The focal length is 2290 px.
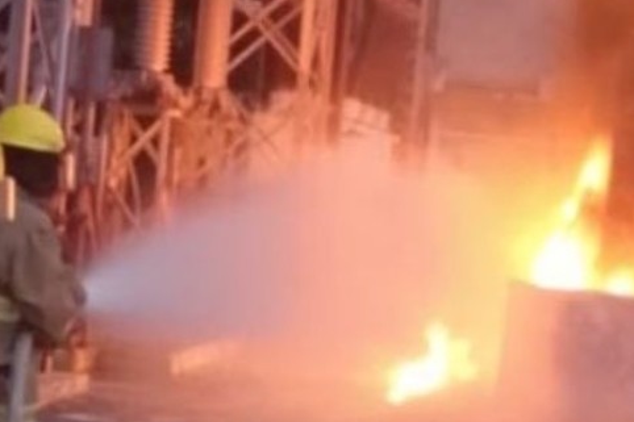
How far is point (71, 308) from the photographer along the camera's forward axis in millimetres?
8285

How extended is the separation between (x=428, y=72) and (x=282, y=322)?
6136 mm

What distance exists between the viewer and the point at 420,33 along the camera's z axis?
27.7 meters

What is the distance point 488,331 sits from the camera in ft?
69.2

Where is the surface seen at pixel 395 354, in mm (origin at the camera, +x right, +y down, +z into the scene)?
(735, 1344, 21541)

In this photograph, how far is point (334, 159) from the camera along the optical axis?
78.2 feet

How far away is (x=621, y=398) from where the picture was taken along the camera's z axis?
1539 centimetres

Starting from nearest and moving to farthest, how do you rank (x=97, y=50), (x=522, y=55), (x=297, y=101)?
(x=97, y=50)
(x=297, y=101)
(x=522, y=55)

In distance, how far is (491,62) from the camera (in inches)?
1082

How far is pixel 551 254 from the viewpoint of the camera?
56.9ft

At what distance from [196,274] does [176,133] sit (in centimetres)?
162

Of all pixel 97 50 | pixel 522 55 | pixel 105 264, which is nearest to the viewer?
pixel 97 50

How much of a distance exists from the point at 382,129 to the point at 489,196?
5.19 feet

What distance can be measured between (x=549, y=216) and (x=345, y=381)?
225 centimetres

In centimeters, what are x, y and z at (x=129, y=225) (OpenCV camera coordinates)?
(-166, 13, 2033)

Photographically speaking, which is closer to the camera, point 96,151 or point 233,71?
point 96,151

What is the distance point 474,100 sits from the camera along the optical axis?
2799 cm

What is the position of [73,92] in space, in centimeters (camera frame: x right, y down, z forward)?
(-157, -76, 1476)

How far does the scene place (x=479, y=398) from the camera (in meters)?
16.8

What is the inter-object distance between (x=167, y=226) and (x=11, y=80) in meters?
7.62

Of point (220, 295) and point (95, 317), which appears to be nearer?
point (95, 317)

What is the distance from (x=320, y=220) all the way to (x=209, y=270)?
5.65 feet

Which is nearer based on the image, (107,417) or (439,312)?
(107,417)
